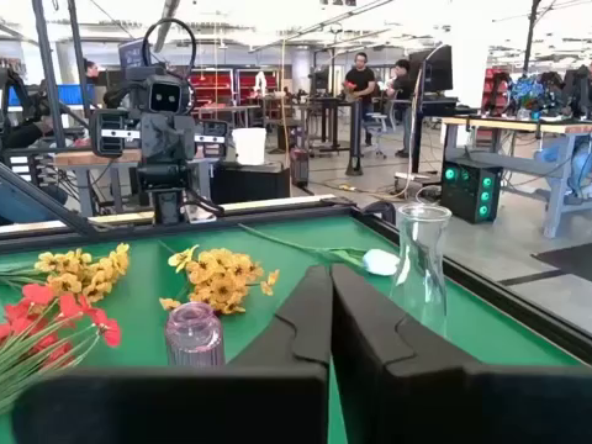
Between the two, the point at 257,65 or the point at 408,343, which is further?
the point at 257,65

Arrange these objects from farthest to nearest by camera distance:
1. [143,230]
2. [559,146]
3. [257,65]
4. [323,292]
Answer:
[257,65] > [559,146] > [143,230] > [323,292]

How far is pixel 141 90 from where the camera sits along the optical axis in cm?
56.8

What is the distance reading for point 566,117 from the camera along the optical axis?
10.135 feet

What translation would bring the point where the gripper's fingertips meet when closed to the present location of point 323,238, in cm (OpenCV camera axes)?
(4.2, 1.2, 60.3)

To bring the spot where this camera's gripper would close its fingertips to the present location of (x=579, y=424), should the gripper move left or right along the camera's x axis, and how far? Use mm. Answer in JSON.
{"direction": "right", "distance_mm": 18}

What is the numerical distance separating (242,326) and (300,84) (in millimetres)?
5366

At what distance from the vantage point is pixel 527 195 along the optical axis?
3621mm

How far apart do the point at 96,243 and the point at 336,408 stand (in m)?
0.551

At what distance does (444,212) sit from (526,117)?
363.8 centimetres

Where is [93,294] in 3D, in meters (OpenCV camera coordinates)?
(-0.260, 0.093, 0.503)

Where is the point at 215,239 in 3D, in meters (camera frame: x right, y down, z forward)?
(-0.144, 0.032, 0.708)

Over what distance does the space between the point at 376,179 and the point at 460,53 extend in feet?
5.286

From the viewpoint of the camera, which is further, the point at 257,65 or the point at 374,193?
the point at 257,65

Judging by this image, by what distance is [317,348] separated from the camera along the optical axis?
0.064 m

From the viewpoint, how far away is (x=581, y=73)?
111.68 inches

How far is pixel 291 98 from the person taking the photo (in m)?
5.387

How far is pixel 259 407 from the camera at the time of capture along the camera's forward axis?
3.4 cm

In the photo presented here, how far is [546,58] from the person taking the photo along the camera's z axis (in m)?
4.209

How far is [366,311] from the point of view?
77 mm

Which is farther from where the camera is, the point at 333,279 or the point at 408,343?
the point at 333,279

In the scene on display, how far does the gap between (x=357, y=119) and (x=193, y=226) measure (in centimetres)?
473.9

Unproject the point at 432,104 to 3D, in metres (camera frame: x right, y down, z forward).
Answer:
(1.404, -1.216, 4.155)

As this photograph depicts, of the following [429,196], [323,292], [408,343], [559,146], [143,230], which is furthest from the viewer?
[429,196]

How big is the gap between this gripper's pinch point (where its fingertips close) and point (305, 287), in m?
0.021

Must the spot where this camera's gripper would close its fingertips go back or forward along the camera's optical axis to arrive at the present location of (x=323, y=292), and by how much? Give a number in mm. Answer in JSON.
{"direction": "back", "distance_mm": 24}

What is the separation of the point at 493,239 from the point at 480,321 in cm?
300.1
